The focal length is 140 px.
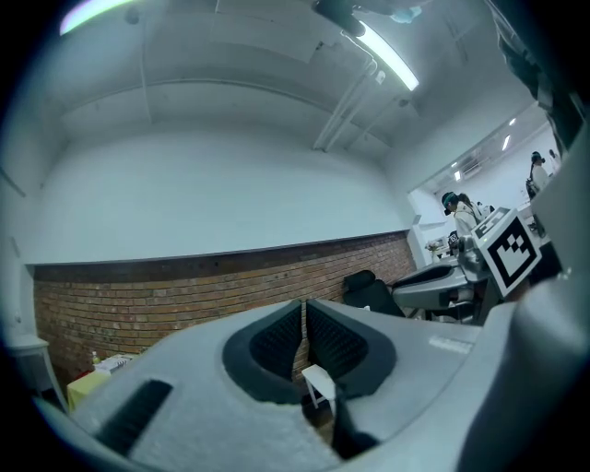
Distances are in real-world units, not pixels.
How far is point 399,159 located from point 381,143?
1.646 feet

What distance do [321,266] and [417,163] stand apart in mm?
2658

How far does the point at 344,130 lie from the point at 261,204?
189.1 centimetres

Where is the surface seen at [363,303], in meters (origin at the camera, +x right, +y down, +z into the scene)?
(0.598, 0.634, 1.123)

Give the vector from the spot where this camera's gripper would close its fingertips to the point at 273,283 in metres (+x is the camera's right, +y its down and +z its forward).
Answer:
(-0.207, 0.342, 0.962)

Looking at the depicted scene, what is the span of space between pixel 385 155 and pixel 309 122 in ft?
6.39

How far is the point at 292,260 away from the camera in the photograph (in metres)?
1.21

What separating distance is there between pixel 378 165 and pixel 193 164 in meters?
3.24

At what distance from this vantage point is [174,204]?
81.8cm

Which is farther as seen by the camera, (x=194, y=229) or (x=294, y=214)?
(x=294, y=214)

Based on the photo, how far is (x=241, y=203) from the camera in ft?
3.45

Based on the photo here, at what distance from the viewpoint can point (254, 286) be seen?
39.59 inches

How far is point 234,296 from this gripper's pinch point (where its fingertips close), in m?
1.02

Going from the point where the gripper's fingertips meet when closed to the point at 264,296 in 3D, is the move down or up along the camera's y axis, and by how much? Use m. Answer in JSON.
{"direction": "down", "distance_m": 0.426}

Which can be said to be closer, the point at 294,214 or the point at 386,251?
the point at 294,214

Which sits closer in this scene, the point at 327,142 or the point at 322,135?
the point at 322,135

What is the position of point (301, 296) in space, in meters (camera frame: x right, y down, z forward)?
(0.033, 0.529, 1.124)

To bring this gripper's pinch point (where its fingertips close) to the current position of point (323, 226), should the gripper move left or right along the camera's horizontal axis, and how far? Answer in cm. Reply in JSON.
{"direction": "right", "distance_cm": 23.1}

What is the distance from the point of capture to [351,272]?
1.44m

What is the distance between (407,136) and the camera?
1956mm

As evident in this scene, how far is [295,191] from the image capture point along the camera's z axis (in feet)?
4.35

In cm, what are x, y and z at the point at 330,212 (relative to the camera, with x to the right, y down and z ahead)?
(33.9, -23.0, 142.2)

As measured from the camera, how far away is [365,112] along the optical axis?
1.60 m

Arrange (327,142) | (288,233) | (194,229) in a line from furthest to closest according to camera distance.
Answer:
(327,142) → (288,233) → (194,229)

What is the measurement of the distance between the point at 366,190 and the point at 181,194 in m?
2.23

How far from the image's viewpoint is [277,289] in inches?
42.13

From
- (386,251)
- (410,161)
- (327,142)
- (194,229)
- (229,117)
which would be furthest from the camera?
(410,161)
